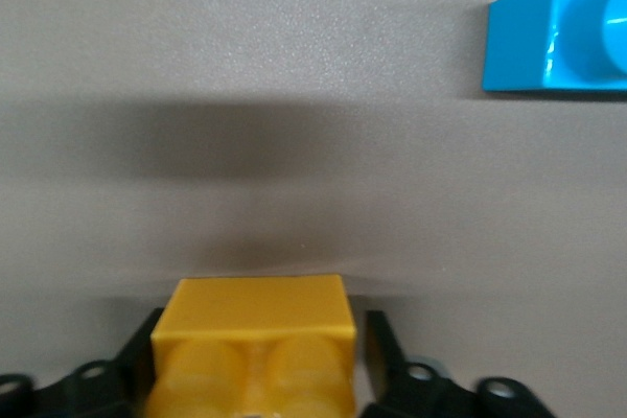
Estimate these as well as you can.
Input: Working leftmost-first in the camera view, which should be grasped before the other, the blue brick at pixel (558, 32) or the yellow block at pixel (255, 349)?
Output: the yellow block
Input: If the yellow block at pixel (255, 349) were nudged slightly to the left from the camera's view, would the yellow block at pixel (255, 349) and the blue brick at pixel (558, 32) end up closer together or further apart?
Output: further apart
